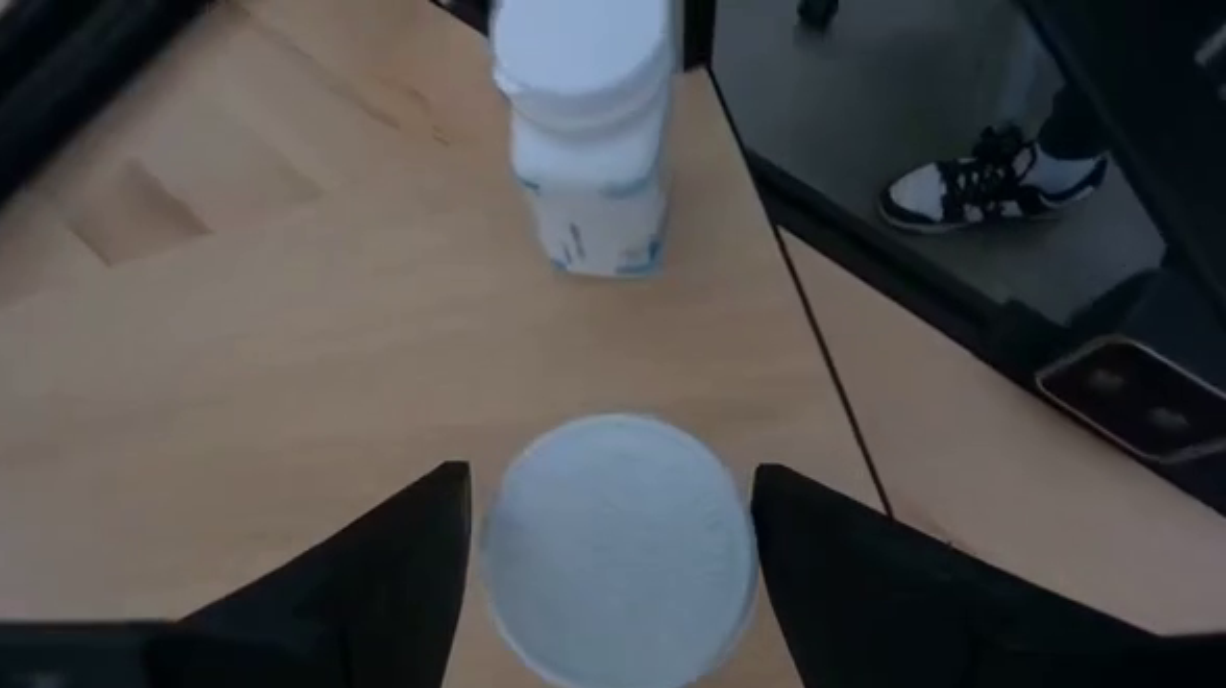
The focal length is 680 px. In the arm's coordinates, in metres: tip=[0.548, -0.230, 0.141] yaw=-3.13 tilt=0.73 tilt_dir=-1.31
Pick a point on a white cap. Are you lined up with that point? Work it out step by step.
White cap: at (620, 547)
Spot straight below the gripper: (625, 499)
Offset right in the picture ≈ 0.001 m
Offset up in the picture ≈ -0.009 m
Picture right, in the arm's axes = (cos(yaw), sin(yaw)) = (cos(-3.13), sin(-3.13)) = (-1.000, -0.012)
Picture up, in the arm's axes = (-sin(yaw), cos(yaw)) = (0.012, -1.000)
Move = offset right · picture right + offset up · picture up = 0.001 · (-1.000, -0.012) + (-0.009) · (0.012, -1.000) = (-0.001, 0.009) m
Target = tip + move = (0.548, -0.230) + (-0.001, 0.009) = (0.547, -0.221) m
Distance to move = √((-0.001)² + 0.009²) = 0.009 m
Lined up (within 0.02 m)? 0.009 < 0.02, so yes
